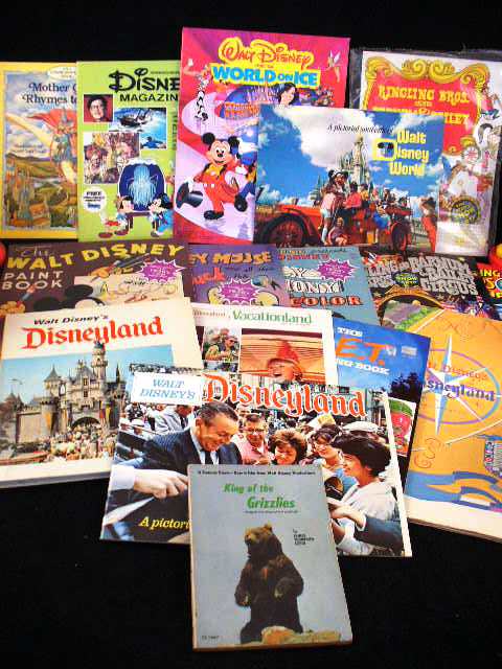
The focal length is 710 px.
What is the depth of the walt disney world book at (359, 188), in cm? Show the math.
Edges: (251, 180), (440, 180)
Physical size ≈ 28.7 cm
Size in pixels = 440 − 251 = 189 px
Distance = focal length × physical size ÷ size in pixels = 710 × 28.7 ÷ 189 = 107.8 cm
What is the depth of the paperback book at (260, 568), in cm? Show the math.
Edges: (270, 465), (269, 647)
Physical size ≈ 16.7 cm
Size in pixels = √((270 − 269)² + (647 − 465)²) = 182 px
Distance = focal length × physical size ÷ size in pixels = 710 × 16.7 ÷ 182 = 65.1 cm
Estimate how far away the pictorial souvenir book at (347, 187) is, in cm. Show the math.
Edges: (251, 180), (441, 180)
Physical size ≈ 28.9 cm
Size in pixels = 441 − 251 = 190 px
Distance = focal length × physical size ÷ size in pixels = 710 × 28.9 ÷ 190 = 108.0 cm
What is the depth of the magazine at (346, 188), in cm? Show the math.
Edges: (252, 180), (441, 178)
Physical size ≈ 28.7 cm
Size in pixels = √((441 − 252)² + (180 − 178)²) = 189 px
Distance = focal length × physical size ÷ size in pixels = 710 × 28.7 ÷ 189 = 107.8 cm
